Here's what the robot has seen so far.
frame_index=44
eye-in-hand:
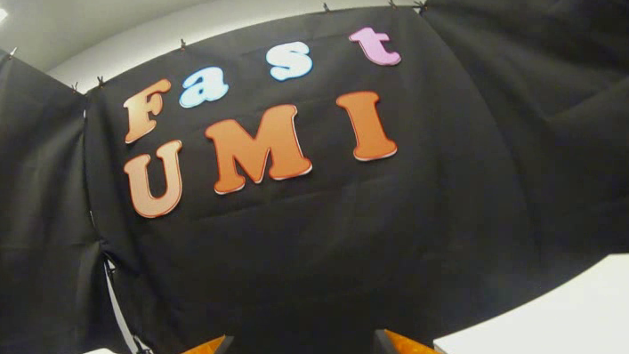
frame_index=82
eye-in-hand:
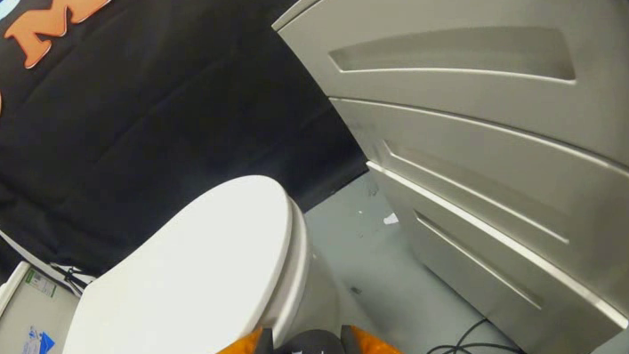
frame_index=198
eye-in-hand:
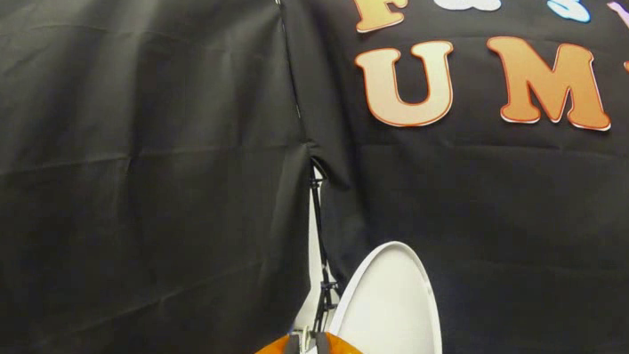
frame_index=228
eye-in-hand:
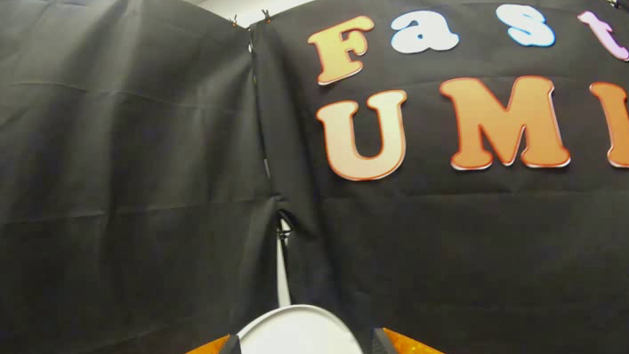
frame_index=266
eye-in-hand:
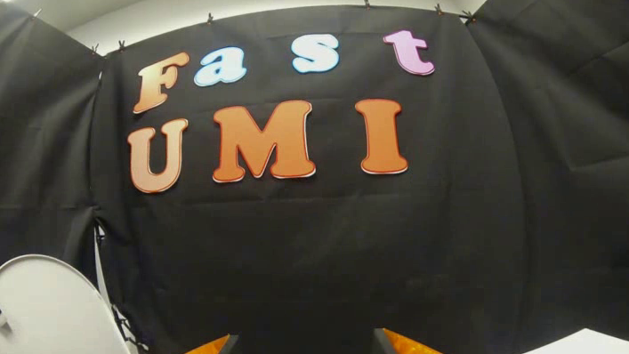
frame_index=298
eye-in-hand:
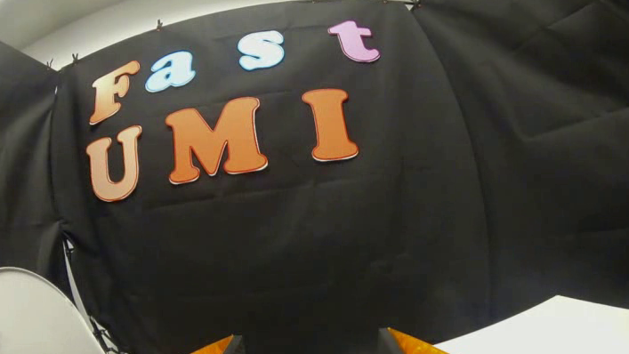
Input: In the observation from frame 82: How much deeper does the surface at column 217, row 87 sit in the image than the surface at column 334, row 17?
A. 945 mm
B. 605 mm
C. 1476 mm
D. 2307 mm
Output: B
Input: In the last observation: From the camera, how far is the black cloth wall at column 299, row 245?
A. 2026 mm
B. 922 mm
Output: B
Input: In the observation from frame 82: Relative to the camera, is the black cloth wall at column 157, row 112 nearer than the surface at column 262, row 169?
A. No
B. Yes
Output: B
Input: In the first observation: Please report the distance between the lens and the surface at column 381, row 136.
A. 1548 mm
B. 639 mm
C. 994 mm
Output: C
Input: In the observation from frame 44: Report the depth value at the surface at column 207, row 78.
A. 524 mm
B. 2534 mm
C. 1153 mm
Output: C
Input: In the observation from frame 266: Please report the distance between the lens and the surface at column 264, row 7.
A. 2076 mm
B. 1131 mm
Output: B
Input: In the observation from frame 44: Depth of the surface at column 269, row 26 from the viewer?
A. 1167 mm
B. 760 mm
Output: A
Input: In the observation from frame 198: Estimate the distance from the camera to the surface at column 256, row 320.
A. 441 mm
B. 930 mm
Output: B
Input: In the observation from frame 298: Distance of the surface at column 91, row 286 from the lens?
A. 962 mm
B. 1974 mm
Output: A
